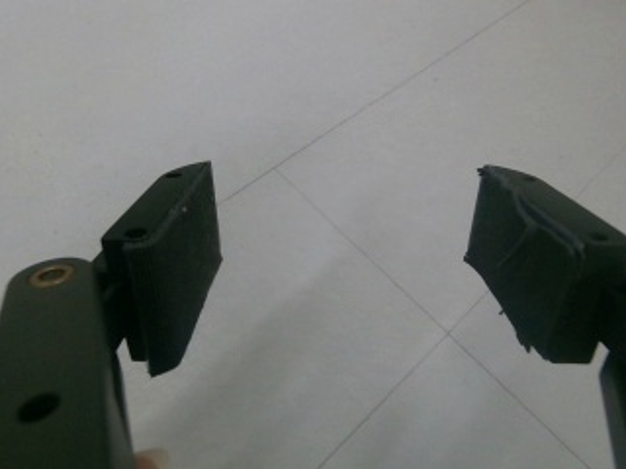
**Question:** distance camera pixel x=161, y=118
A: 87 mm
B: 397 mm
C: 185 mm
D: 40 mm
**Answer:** C

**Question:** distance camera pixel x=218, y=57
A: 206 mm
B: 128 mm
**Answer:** A

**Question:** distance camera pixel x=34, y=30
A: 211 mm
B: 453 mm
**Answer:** A

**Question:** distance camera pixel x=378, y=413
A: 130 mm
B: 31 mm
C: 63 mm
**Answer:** A

